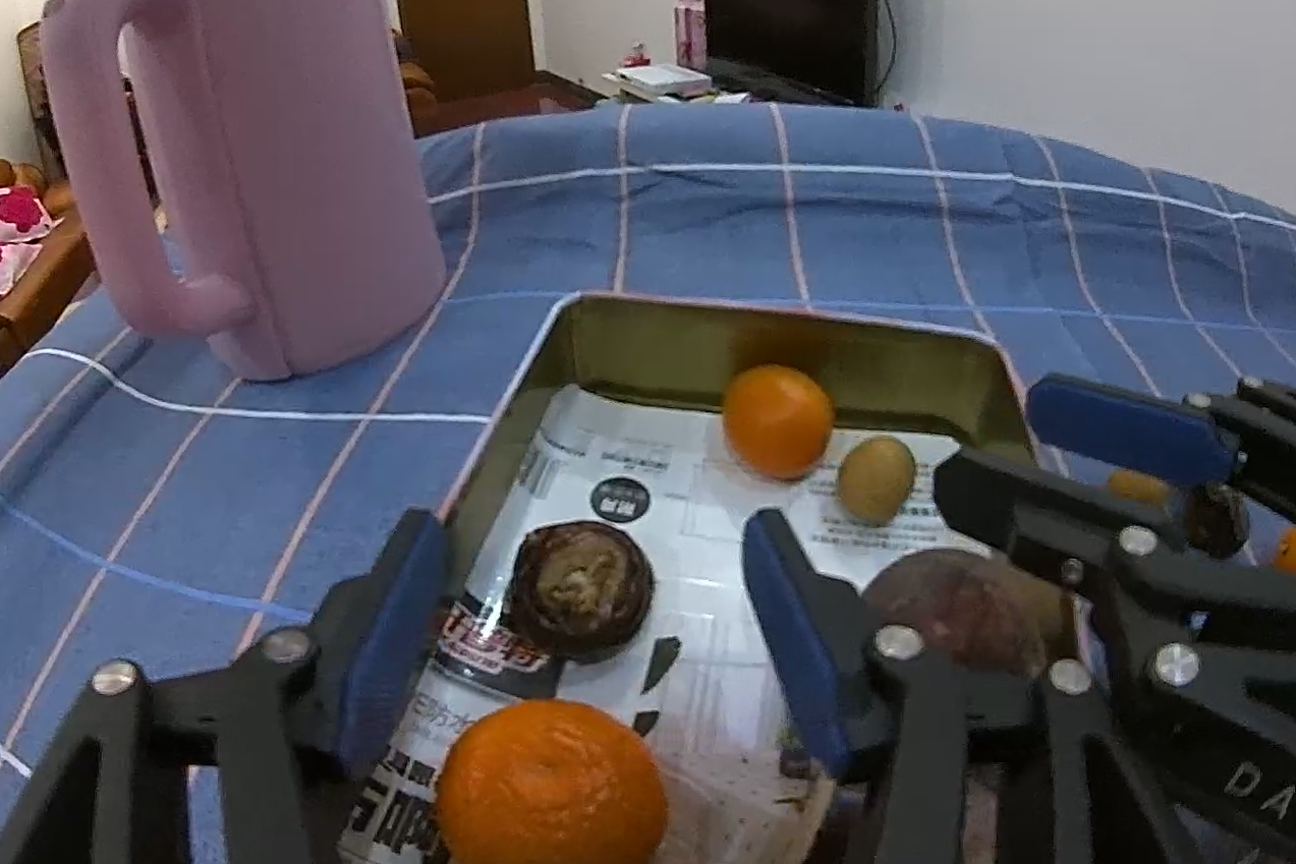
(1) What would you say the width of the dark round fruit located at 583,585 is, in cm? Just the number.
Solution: 3.6
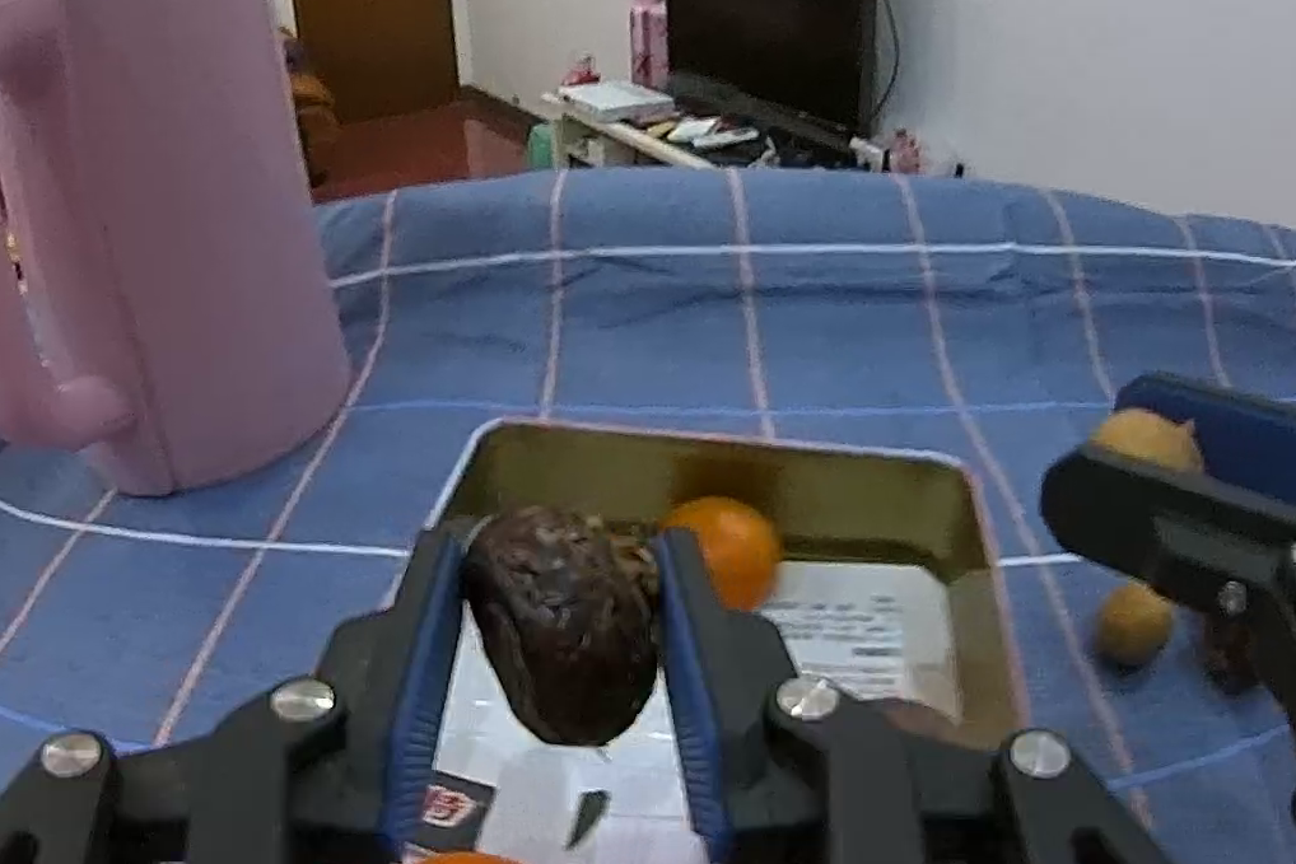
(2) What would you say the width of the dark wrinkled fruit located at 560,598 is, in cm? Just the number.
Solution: 2.5
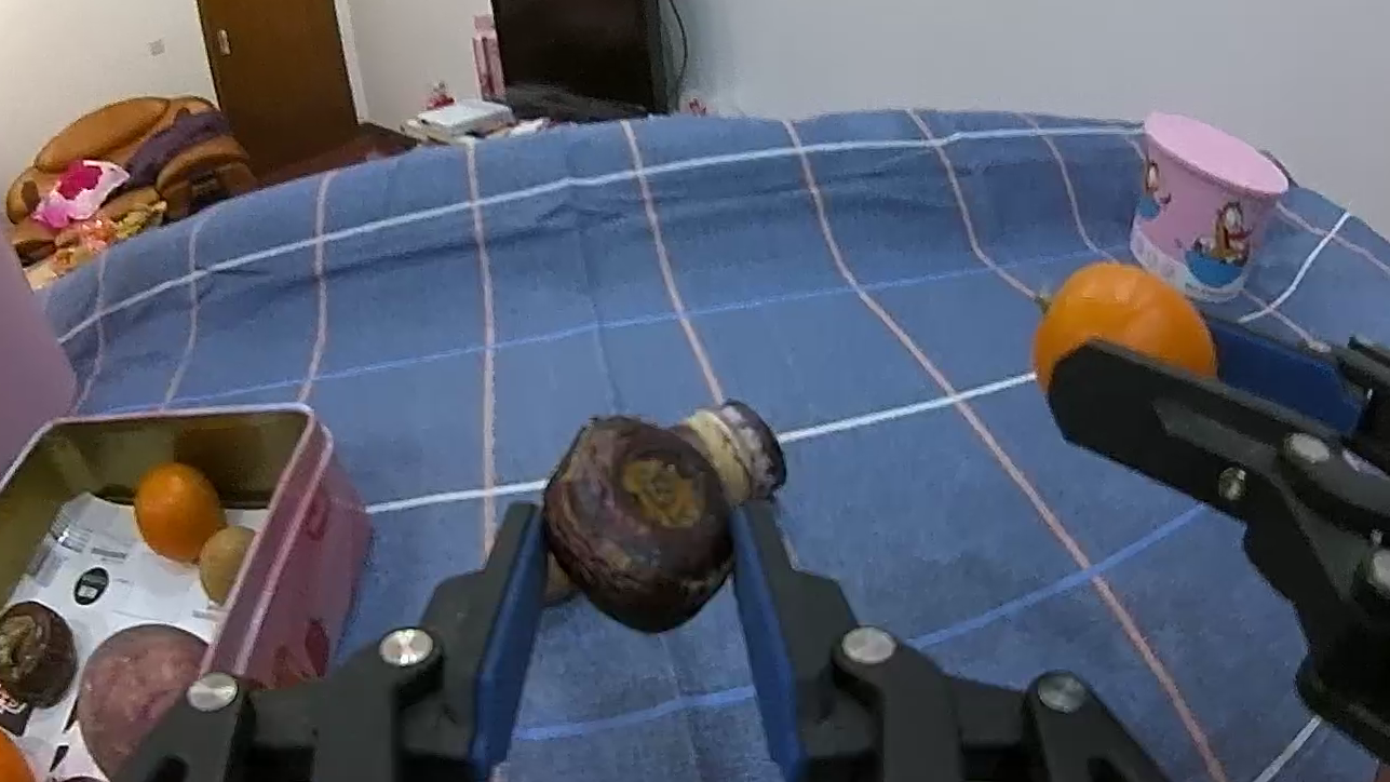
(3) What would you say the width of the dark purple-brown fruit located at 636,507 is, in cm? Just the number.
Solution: 3.6
